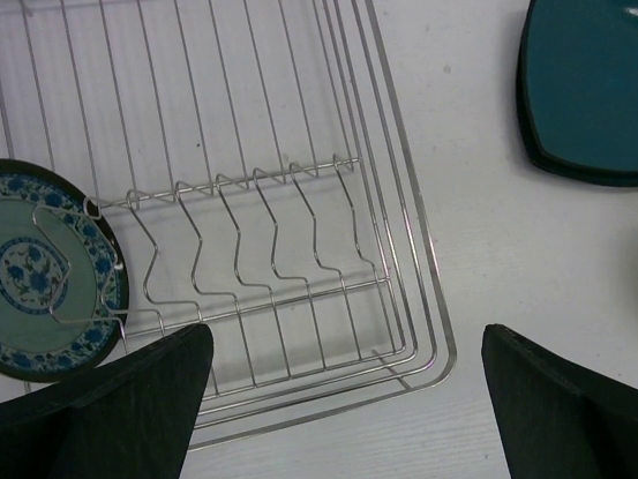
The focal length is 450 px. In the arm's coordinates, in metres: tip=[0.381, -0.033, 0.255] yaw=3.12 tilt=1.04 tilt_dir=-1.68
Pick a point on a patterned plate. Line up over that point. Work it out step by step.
Patterned plate: at (40, 349)
Where the gripper would land: (314, 343)
Offset right in the picture ≈ -0.191 m
Offset up in the picture ≈ -0.005 m
Picture right, in the arm's axes = (cos(yaw), sin(yaw)) = (cos(3.12), sin(3.12)) = (-1.000, 0.022)
Picture up, in the arm's axes = (-sin(yaw), cos(yaw)) = (-0.022, -1.000)
Move = offset right × picture right + offset up × picture up = -0.191 × (-1.000, 0.022) + (-0.005) × (-0.022, -1.000) = (0.191, 0.001) m
New position = tip + move = (0.381, -0.033) + (0.191, 0.001) = (0.572, -0.032) m
Length of the move = √(0.191² + 0.001²) = 0.191 m
Lined up already (within 0.02 m)? 0.191 ≥ 0.02, so no
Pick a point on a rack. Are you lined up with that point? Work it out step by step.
Rack: at (230, 132)
Where the gripper would land: (314, 343)
Offset right in the picture ≈ -0.078 m
Offset up in the picture ≈ 0.187 m
Picture right, in the arm's axes = (cos(yaw), sin(yaw)) = (cos(3.12), sin(3.12)) = (-1.000, 0.022)
Picture up, in the arm's axes = (-sin(yaw), cos(yaw)) = (-0.022, -1.000)
Move = offset right × picture right + offset up × picture up = -0.078 × (-1.000, 0.022) + 0.187 × (-0.022, -1.000) = (0.074, -0.189) m
New position = tip + move = (0.381, -0.033) + (0.074, -0.189) = (0.455, -0.222) m
Length of the move = √(0.074² + (-0.189)²) = 0.203 m
Lined up (within 0.02 m)? 0.203 ≥ 0.02, so no
